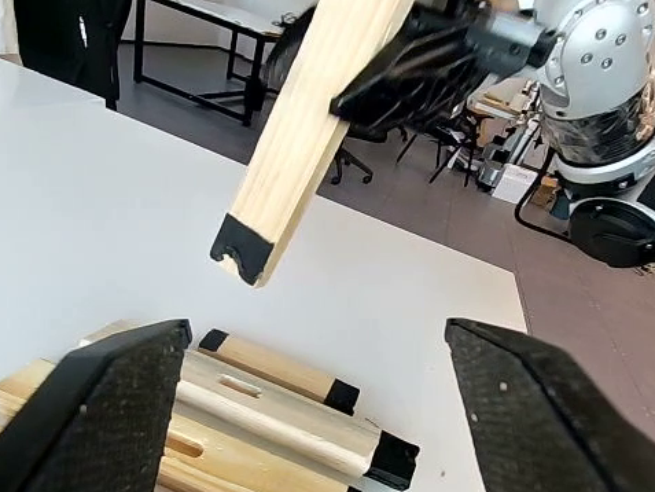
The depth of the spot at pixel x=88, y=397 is 5.6 cm.
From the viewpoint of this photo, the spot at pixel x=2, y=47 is 93.2 cm away.
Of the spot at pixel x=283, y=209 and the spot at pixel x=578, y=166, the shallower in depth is the spot at pixel x=283, y=209.
